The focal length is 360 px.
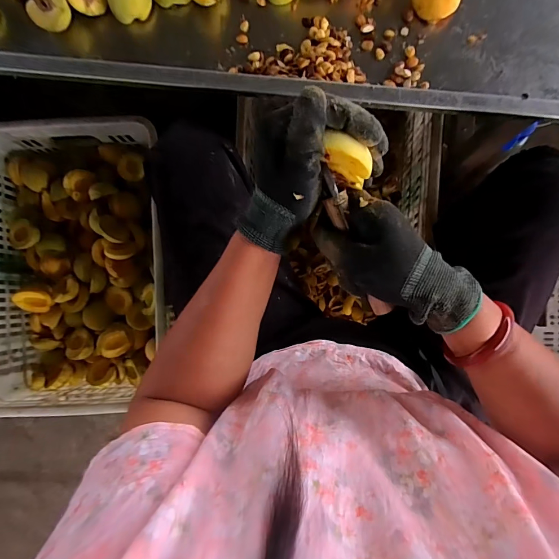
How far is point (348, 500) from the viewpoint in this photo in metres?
0.226

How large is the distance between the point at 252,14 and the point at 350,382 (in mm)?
509

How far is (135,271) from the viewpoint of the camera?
704 mm

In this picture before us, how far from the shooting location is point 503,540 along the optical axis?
0.197 m

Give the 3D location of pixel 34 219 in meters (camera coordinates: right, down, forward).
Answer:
(-0.476, -0.114, 0.744)

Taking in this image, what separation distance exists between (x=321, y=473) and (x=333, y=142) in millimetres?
228

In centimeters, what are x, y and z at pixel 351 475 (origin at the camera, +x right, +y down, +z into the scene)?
(5.0, 13.7, 24.2)

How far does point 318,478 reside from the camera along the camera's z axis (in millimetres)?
231

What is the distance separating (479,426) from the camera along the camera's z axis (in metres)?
0.303

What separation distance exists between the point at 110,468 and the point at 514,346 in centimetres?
31.3

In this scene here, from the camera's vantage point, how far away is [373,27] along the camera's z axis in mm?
507

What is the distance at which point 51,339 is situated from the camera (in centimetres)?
78.2

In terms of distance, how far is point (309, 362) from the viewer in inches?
16.51

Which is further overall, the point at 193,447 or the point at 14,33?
the point at 14,33

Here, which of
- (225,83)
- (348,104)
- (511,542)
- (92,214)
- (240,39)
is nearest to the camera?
(511,542)

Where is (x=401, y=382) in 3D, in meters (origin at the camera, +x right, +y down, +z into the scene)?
(0.140, 0.119, 0.399)

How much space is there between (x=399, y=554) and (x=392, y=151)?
778 mm

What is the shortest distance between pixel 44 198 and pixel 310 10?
592 mm

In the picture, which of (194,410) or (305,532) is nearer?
(305,532)

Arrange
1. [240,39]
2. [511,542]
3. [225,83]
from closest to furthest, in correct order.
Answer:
[511,542] → [225,83] → [240,39]

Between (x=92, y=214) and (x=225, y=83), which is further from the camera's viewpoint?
(x=92, y=214)

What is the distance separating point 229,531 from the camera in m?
0.198

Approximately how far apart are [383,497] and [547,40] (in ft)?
2.033
